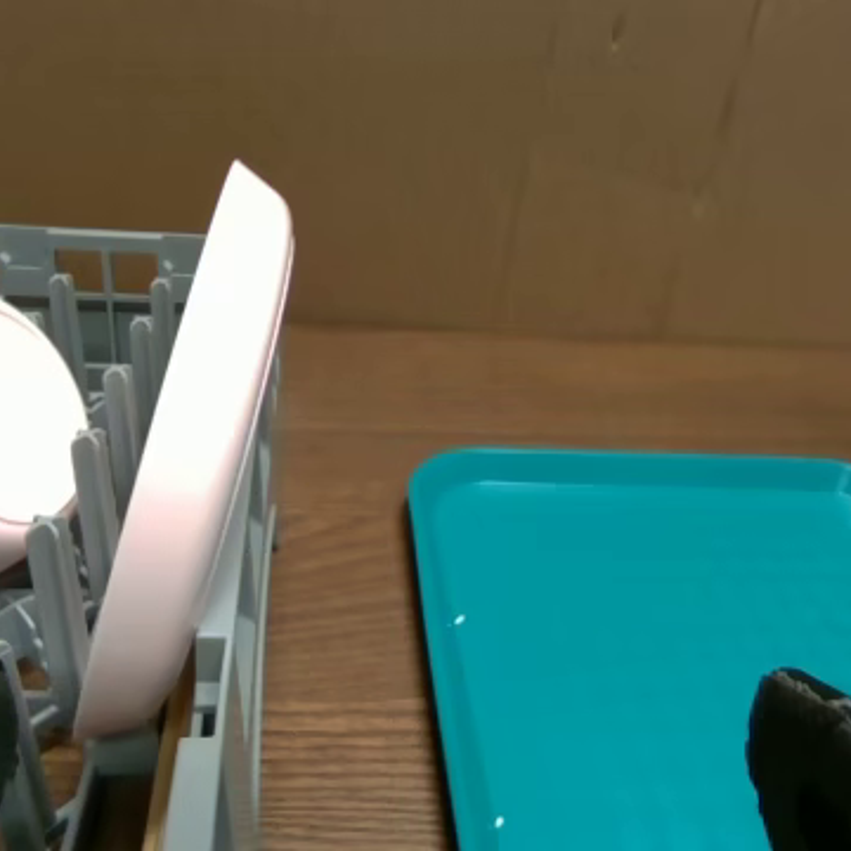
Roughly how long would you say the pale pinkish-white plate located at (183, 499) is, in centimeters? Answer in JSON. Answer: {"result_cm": 14.7}
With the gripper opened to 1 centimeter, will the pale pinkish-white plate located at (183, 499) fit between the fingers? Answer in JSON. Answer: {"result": false}
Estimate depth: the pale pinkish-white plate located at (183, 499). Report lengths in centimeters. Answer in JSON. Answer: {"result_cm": 17.1}
